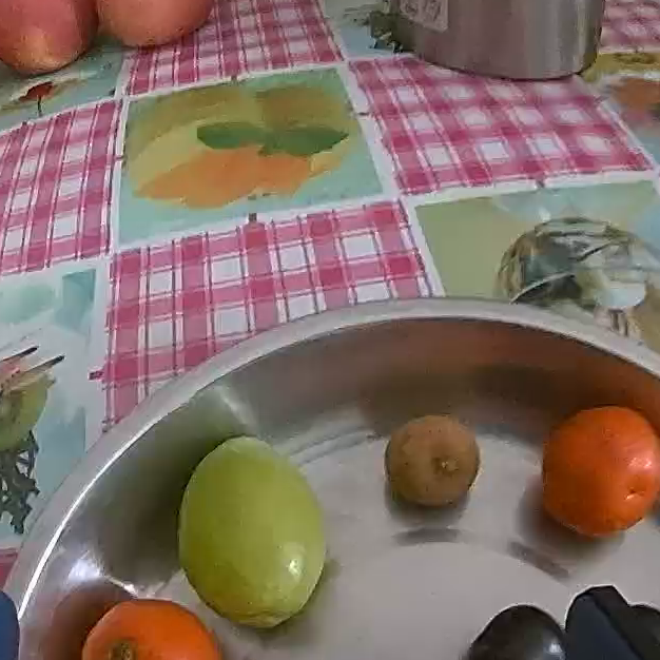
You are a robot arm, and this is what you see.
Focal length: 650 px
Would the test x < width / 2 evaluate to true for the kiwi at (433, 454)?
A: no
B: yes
A
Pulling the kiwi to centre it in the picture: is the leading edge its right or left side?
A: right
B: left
B
